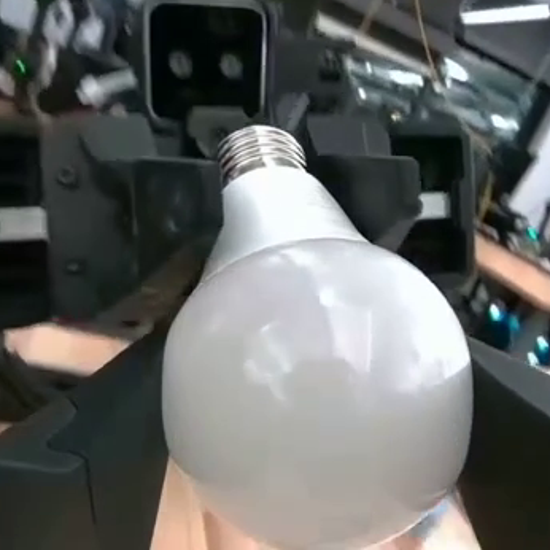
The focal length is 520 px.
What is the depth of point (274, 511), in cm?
8.1
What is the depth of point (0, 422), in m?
0.456
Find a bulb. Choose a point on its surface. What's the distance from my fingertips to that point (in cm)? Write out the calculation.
Where the fingertips would meet: pixel (316, 348), depth ≈ 10.9 cm
Bulb: pixel (320, 390), depth ≈ 7.8 cm
Forward = object depth - fingertip depth = 7.8 - 10.9 = -3.1 cm
Right of the fingertips ≈ -0.2 cm
Down from the fingertips ≈ 0.1 cm
Total distance = sqrt(forward^2 + right^2 + down^2) = sqrt((-3.1)^2 + (-0.2)^2 + 0.1^2) = 3.1 cm
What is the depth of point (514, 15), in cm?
441.7
